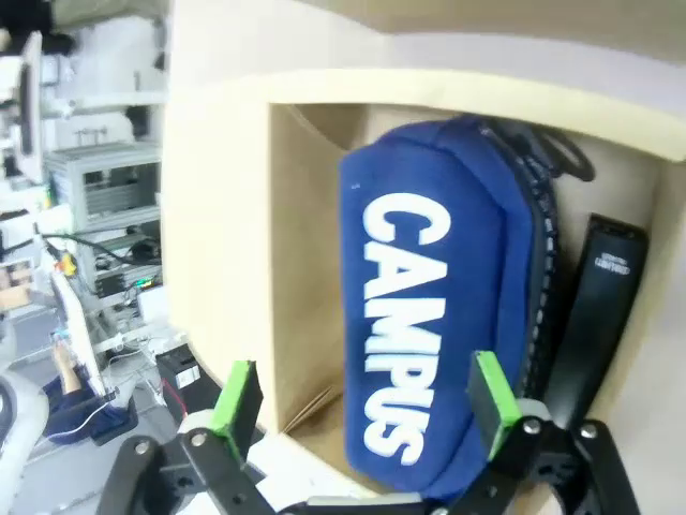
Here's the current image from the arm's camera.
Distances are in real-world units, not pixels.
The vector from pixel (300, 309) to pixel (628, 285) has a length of 0.19 m.
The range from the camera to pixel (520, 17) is 0.14 m.
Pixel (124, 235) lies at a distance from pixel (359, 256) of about 1.96 m.
